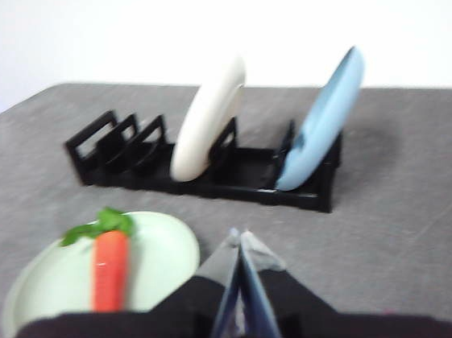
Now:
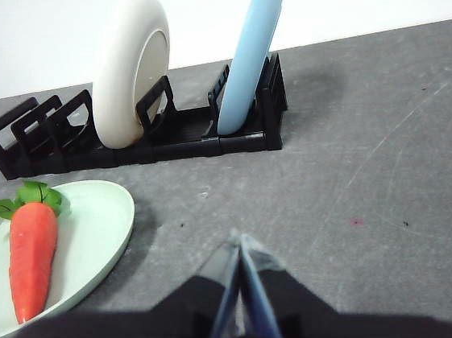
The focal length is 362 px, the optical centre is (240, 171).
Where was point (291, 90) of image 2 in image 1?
[346, 143]
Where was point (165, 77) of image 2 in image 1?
[234, 118]
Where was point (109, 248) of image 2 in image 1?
[173, 285]
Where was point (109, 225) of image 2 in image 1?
[173, 261]
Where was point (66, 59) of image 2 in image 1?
[137, 61]
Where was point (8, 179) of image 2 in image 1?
[83, 185]
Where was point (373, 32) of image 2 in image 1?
[435, 88]
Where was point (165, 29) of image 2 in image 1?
[242, 82]
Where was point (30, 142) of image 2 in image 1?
[106, 156]
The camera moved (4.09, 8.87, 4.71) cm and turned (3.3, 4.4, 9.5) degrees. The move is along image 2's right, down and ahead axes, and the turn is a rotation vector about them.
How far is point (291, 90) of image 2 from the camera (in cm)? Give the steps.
Same point in image 1: (346, 143)
Lens distortion: small
With the camera's turn undone = (346, 143) rotated by (-3.3, -4.4, -9.5) degrees = (312, 150)
Disparity in y = 150 - 90 = 60 px
Pixels from centre = 150 - 171 = -21 px
Depth = (focal length * move down - pixels from centre * move ahead) / disparity = (362 * 8.87 - (-21) * 4.71) / 60 = (3210.94 - (-98.91)) / 60 = 3309.85 / 60 = 55.2 cm
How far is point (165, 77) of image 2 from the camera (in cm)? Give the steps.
Same point in image 1: (234, 118)
Lens distortion: small
With the camera's turn undone = (234, 118) rotated by (-3.3, -4.4, -9.5) degrees = (199, 143)
Disparity in y = 143 - 77 = 66 px
Pixels from centre = 143 - 171 = -28 px
Depth = (focal length * move down - pixels from centre * move ahead) / disparity = (362 * 8.87 - (-28) * 4.71) / 66 = (3210.94 - (-131.88)) / 66 = 3342.82 / 66 = 50.6 cm
